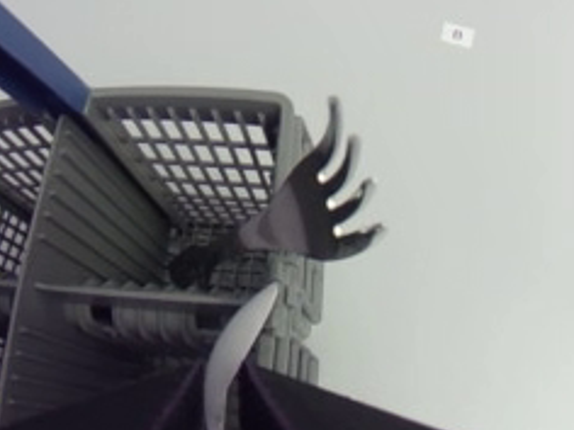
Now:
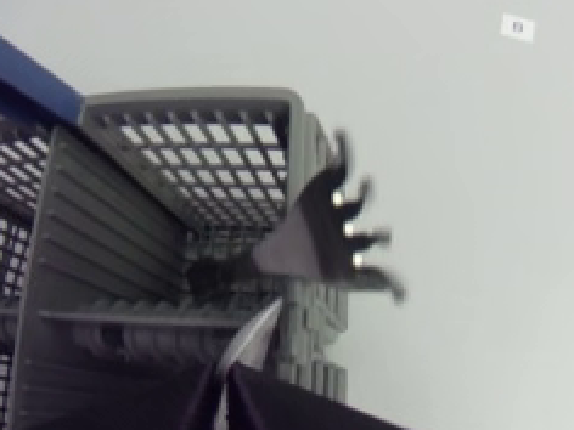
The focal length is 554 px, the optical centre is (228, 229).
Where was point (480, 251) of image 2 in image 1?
[437, 245]
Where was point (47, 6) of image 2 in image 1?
[28, 14]
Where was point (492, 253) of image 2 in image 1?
[449, 248]
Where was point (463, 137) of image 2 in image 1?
[422, 139]
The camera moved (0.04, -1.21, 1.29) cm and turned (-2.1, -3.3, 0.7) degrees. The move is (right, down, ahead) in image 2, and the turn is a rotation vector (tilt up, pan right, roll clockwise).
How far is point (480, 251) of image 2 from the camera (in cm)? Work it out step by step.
Same point in image 1: (437, 245)
Lens distortion: too large to triangulate
Depth ≈ 22.3 cm
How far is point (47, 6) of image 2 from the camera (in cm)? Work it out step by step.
Same point in image 1: (28, 14)
Lens distortion: too large to triangulate
Depth ≈ 35.7 cm
